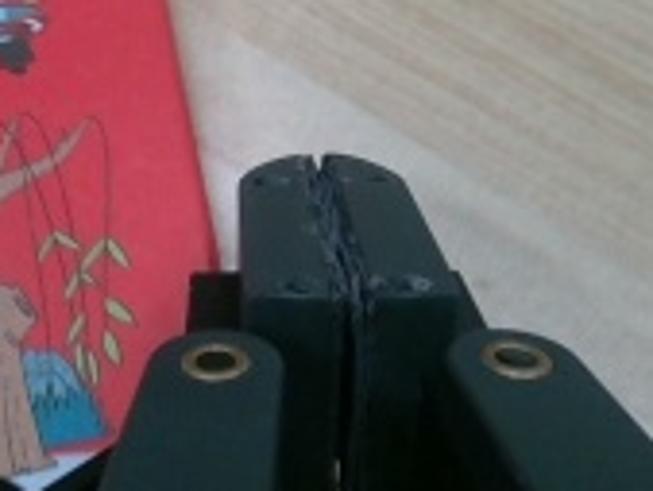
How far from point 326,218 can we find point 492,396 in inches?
1.07

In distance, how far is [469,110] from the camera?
0.12 metres

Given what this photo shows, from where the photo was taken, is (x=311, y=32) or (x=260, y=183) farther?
(x=311, y=32)

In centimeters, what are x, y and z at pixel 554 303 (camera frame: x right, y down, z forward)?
(2.9, 0.7, 11.2)

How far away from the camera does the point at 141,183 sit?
101 mm

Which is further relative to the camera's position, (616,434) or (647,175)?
(647,175)

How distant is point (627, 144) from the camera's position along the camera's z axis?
0.398 ft

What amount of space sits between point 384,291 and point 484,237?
0.157 feet

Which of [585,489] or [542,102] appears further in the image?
[542,102]

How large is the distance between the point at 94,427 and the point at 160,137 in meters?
0.04

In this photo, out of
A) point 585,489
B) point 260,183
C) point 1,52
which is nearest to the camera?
point 585,489

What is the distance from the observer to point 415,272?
0.246ft

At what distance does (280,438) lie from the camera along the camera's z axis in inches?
2.41

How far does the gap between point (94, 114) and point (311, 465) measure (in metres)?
0.06

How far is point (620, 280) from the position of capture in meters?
0.11

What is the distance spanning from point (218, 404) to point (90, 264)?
3.8cm

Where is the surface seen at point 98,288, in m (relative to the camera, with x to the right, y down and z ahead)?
(-0.026, 0.005, 0.094)

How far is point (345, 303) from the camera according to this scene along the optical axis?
74 mm

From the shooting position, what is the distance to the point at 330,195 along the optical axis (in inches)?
3.55

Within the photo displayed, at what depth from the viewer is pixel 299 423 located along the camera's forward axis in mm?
76

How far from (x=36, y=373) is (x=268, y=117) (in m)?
0.06

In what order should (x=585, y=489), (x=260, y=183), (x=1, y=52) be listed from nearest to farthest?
1. (x=585, y=489)
2. (x=260, y=183)
3. (x=1, y=52)

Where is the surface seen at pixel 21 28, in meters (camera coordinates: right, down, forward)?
(-0.045, -0.032, 0.117)
